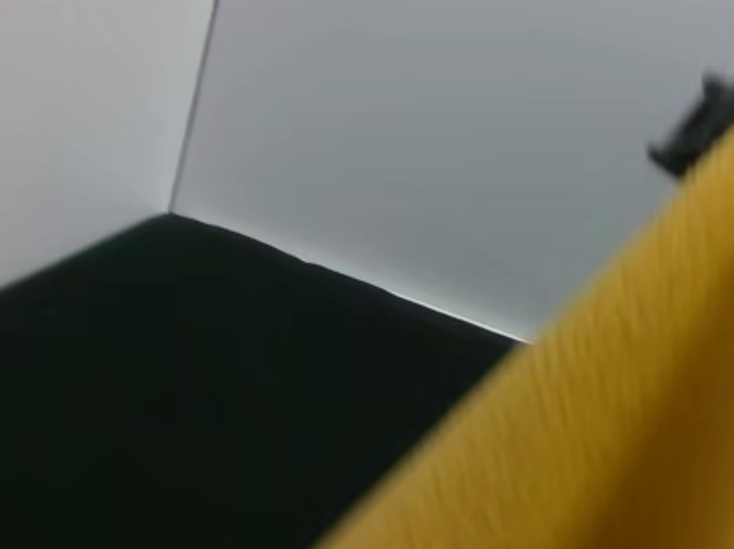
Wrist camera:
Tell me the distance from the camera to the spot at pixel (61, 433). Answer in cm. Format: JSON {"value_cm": 55.9}
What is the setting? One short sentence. It is a corner with plain pale walls above a very dark surface.
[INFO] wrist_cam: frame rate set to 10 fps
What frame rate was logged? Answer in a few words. 10 fps
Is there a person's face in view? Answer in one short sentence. No, there is no face in view.
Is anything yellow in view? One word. Yes
